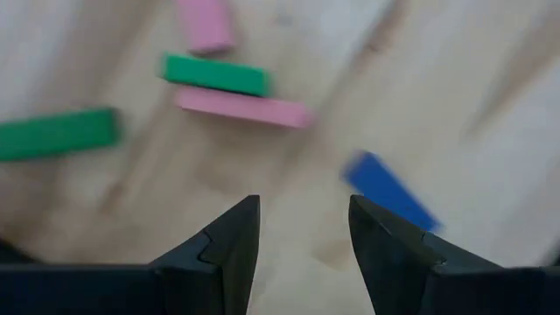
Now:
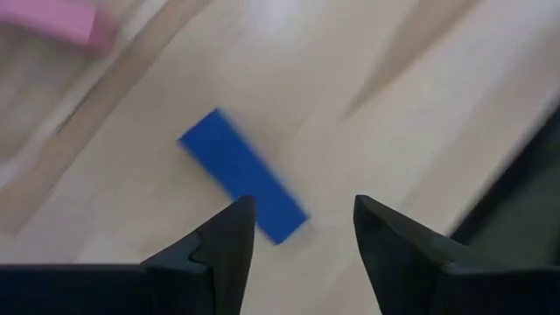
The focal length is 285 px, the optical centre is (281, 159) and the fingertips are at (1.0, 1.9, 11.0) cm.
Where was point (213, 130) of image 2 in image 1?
[368, 167]
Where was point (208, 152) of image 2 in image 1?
[365, 183]
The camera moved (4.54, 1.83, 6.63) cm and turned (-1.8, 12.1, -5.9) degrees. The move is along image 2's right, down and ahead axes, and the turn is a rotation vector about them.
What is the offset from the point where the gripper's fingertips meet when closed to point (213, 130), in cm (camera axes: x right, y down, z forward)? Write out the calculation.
Same point in image 1: (368, 167)
Lens distortion: small
Without the rotation = (368, 167) rotated by (1.8, -12.1, 5.9) degrees = (305, 163)
Parallax in x = 305 - 213 = 92 px
Pixels from centre = 305 - 281 = 24 px
Depth = (focal length × move right - pixels from centre × move ahead) / parallax = (285 × 4.54 - 24 × 6.63) / 92 = (1293.9 - 159.12) / 92 = 1134.78 / 92 = 12.3 cm
Right of the camera = (x - centre x) × depth / focal length = (213 - 281) × 12.3 / 285 = -2.9 cm
Down from the camera = (y - centre y) × depth / focal length = (130 - 159) × 12.3 / 285 = -1.3 cm
From the fingertips = (right, down, depth) - fingertips = (-2.9, -1.3, 12.3) - (1.0, 1.9, 11.0) = (-3.9, -3.2, 1.3) cm
Between the fingers? no
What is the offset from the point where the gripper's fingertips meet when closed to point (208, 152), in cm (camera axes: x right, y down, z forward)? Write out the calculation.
Same point in image 1: (365, 183)
Lens distortion: small
Without the rotation = (365, 183) rotated by (1.8, -12.1, 5.9) degrees = (300, 178)
Parallax in x = 300 - 208 = 92 px
Pixels from centre = 300 - 281 = 19 px
Depth = (focal length × move right - pixels from centre × move ahead) / parallax = (285 × 4.54 - 19 × 6.63) / 92 = (1293.9 - 125.97) / 92 = 1167.93 / 92 = 12.7 cm
Right of the camera = (x - centre x) × depth / focal length = (208 - 281) × 12.7 / 285 = -3.3 cm
Down from the camera = (y - centre y) × depth / focal length = (152 - 159) × 12.7 / 285 = -0.3 cm
From the fingertips = (right, down, depth) - fingertips = (-3.3, -0.3, 12.7) - (1.0, 1.9, 11.0) = (-4.3, -2.2, 1.7) cm
Between the fingers? no
